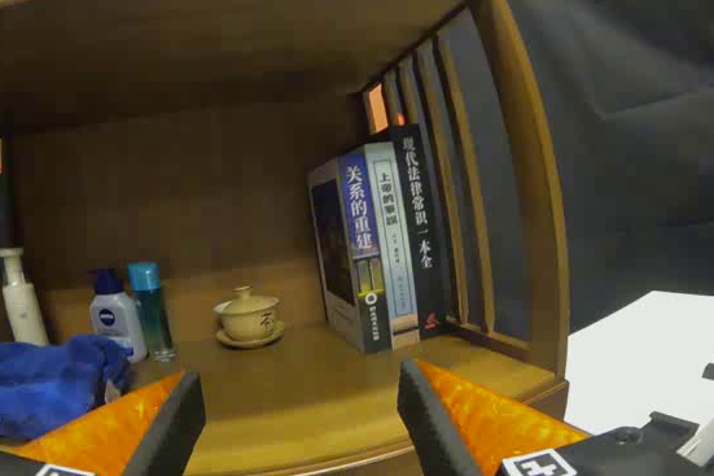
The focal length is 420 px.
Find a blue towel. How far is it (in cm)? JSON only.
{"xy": [25, 387], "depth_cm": 25.5}
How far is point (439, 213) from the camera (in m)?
0.449
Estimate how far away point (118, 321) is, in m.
0.470
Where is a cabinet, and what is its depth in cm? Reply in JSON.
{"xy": [232, 445], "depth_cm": 26.7}
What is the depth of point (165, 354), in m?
0.485
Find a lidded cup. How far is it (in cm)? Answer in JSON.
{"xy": [248, 315], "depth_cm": 49.5}
